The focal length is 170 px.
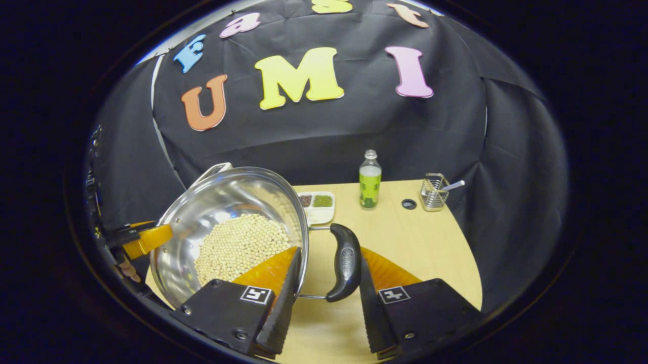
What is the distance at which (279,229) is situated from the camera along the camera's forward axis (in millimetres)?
209

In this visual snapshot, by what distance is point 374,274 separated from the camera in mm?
89

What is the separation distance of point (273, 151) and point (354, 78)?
0.504 meters

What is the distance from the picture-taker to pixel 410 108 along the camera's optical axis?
1.784 feet

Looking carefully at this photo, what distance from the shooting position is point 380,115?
1.905 feet

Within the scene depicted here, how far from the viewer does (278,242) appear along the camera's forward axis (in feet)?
0.639

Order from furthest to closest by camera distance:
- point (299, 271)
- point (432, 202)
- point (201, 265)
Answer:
point (432, 202) > point (201, 265) > point (299, 271)

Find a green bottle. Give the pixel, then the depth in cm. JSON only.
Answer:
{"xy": [369, 179], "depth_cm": 43.5}

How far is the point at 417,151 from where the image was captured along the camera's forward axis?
25.72 inches

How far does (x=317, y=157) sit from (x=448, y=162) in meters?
0.676

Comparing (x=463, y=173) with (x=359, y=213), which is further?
(x=463, y=173)

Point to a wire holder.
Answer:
(434, 192)

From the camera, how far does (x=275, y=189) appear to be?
0.198 meters

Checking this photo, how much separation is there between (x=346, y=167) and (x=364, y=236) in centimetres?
39.5

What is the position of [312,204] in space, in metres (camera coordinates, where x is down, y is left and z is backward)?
(0.072, 0.042, -0.544)

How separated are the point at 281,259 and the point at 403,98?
0.722 m

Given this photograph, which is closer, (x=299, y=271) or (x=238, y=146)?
(x=299, y=271)

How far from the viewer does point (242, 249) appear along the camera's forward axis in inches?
7.46

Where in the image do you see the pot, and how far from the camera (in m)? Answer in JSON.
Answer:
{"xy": [223, 202], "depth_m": 0.231}

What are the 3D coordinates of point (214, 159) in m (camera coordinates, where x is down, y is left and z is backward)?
(-0.154, 0.566, -0.684)
